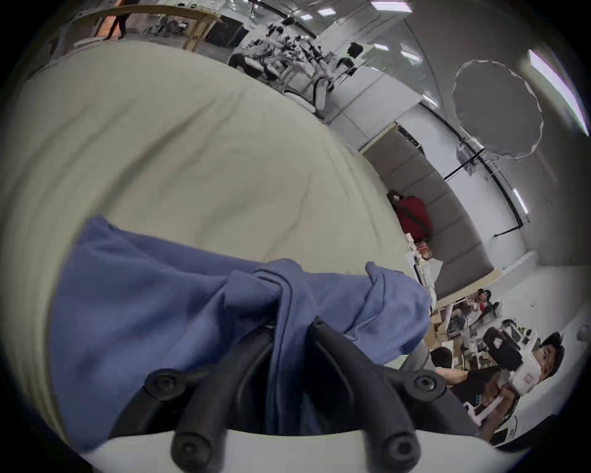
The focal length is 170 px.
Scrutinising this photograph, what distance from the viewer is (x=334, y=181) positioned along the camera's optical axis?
39.0 centimetres

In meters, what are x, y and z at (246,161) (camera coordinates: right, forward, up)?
(-0.064, 0.208, 0.098)

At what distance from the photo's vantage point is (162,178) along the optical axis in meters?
0.12

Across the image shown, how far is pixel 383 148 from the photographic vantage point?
103.6 cm

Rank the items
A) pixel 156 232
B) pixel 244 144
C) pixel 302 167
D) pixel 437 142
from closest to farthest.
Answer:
pixel 156 232
pixel 244 144
pixel 302 167
pixel 437 142

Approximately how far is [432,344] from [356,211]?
1926mm

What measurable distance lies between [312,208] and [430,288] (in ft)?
2.36

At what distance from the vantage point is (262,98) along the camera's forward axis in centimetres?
43.9

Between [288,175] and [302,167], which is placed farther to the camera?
[302,167]

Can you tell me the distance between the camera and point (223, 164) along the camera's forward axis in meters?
0.18

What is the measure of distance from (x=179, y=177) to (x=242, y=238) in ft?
0.27

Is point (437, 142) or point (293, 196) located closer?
point (293, 196)

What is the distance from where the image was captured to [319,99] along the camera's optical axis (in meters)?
1.95

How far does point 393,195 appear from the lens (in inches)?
33.79

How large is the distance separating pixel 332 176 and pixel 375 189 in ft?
1.37

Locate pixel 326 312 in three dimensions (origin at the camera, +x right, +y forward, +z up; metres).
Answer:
(0.025, 0.130, -0.060)

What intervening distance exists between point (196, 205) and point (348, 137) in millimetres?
3182

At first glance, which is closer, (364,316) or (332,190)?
(364,316)

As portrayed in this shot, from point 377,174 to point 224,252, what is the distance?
114.3cm

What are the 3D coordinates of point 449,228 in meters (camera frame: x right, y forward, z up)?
(0.792, 0.672, 0.044)

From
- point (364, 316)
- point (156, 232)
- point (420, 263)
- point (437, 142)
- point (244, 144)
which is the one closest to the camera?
point (156, 232)

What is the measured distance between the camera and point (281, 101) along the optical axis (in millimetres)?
573

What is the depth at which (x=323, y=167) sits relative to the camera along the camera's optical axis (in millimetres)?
394
